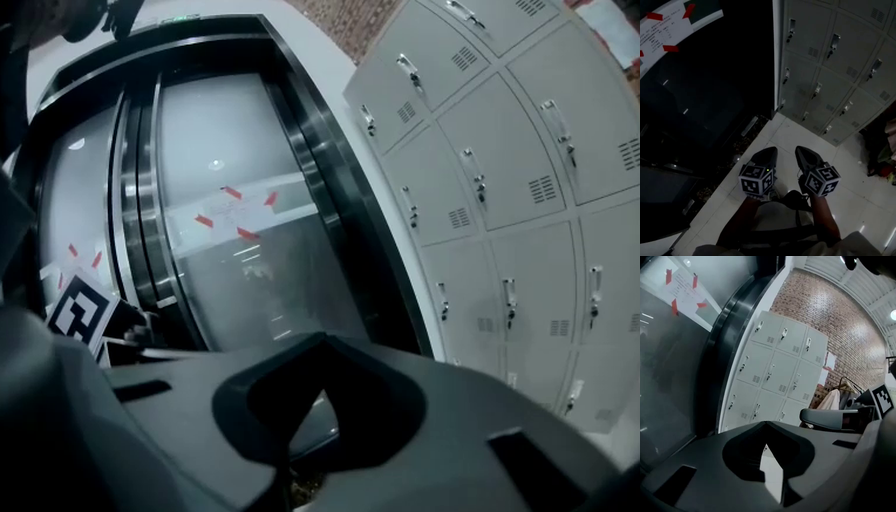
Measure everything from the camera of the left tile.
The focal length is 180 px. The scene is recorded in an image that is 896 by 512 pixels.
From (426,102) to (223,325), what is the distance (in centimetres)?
116.5

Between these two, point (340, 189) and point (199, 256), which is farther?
point (340, 189)

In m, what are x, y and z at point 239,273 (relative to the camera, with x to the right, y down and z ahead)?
(-0.342, 0.078, 0.724)

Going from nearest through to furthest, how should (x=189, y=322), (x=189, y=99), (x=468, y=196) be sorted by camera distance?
1. (x=468, y=196)
2. (x=189, y=322)
3. (x=189, y=99)

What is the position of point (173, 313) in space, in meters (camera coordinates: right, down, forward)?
(-0.583, 0.238, 0.587)

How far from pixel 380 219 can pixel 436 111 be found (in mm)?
467

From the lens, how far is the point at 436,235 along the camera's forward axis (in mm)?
633

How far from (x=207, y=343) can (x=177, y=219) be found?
1.790 ft

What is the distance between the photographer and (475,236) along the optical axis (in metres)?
0.49

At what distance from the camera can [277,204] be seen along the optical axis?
817 millimetres

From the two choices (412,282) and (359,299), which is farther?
(359,299)

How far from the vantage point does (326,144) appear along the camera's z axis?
2.489ft

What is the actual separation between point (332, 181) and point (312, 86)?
22.57 inches

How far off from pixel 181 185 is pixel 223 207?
0.24 metres

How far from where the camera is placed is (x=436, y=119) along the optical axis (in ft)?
1.45

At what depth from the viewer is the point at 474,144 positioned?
37.7 centimetres

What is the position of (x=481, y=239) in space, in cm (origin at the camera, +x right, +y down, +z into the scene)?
(55.2, -4.7, 47.5)

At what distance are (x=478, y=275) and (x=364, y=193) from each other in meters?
0.56

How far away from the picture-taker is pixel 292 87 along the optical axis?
79.7 centimetres

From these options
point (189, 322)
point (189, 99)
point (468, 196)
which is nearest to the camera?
point (468, 196)

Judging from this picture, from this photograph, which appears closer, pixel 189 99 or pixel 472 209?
pixel 472 209

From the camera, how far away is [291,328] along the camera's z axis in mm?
762

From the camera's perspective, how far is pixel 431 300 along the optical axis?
2.507 feet
